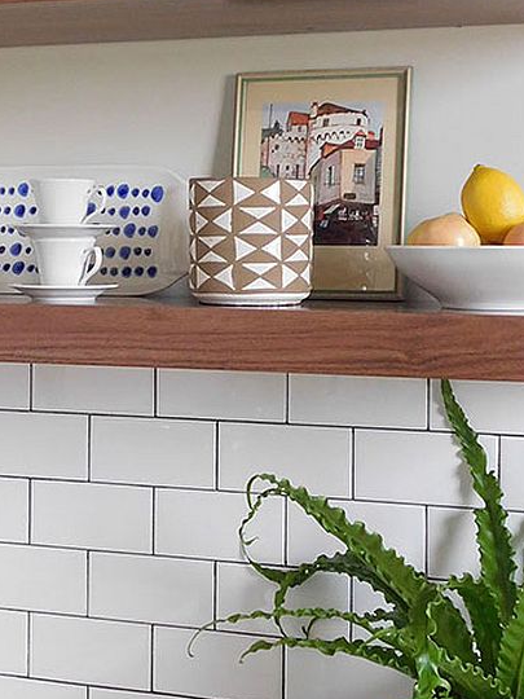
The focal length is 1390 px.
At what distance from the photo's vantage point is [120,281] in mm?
1671

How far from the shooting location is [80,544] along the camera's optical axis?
1.74 m

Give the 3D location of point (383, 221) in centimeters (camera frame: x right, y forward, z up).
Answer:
(14, 158, 14)

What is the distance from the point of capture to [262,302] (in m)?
1.40

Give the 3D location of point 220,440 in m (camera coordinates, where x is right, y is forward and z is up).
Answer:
(-0.05, 1.68, -0.11)

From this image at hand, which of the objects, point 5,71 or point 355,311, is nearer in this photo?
point 355,311

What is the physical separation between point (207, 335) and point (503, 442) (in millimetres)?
401

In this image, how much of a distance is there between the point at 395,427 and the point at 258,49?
47 cm

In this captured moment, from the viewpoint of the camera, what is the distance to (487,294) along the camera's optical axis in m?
1.31

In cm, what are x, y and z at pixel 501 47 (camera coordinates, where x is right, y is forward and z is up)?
(27, 156, 34)

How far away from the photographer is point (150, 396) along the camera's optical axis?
170cm

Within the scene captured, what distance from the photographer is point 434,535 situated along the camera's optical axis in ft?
5.25

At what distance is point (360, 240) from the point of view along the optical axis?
1.58 meters

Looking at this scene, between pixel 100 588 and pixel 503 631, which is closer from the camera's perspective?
pixel 503 631

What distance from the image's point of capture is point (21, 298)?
168 centimetres

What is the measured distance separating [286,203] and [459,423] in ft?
1.08

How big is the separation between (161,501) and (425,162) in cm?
52

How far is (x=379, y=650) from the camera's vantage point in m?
1.43

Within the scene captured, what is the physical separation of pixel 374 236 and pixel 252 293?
23 centimetres

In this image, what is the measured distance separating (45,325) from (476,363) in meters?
0.44
